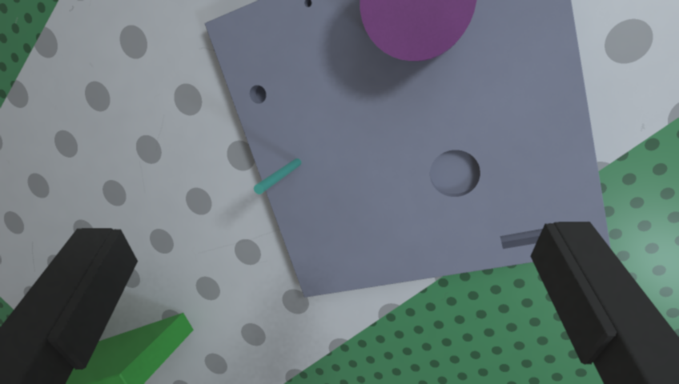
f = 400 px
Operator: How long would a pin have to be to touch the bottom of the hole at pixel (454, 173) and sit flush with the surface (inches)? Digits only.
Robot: 0.2
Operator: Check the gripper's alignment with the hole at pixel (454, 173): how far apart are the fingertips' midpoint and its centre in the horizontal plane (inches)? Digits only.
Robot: 1.5
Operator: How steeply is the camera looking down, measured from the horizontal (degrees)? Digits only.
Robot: 68
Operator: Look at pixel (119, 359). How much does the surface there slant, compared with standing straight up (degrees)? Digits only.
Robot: 0
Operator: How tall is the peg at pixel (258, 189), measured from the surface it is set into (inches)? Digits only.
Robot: 2.1
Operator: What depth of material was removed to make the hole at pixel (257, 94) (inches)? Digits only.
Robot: 0.3
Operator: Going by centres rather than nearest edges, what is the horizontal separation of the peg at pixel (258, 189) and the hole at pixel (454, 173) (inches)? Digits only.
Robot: 3.5
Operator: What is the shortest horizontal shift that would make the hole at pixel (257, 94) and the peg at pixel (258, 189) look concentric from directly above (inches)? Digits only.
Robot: 1.8
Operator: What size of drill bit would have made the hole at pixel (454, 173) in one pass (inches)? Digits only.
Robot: 1.0
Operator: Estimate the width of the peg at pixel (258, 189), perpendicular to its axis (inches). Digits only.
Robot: 0.2
